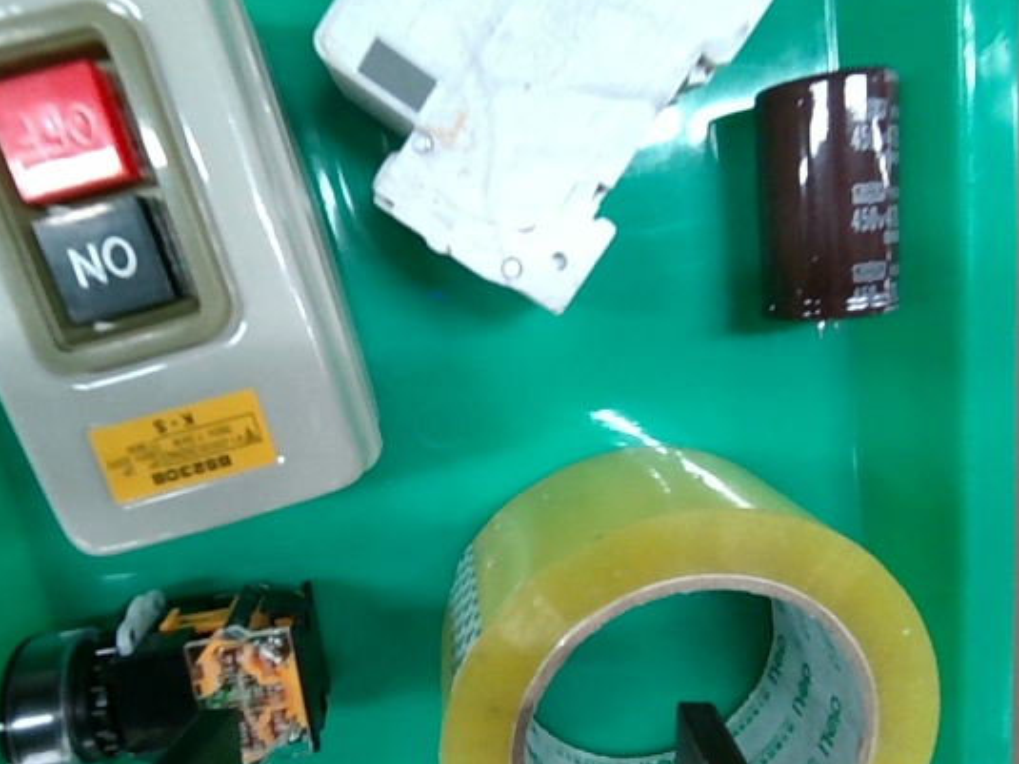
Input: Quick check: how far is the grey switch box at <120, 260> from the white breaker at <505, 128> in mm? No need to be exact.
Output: 71 millimetres
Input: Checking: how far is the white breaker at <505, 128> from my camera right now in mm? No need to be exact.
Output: 138 millimetres
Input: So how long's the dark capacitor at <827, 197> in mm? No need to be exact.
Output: 50 millimetres
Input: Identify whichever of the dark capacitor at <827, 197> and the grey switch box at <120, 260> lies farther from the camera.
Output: The dark capacitor
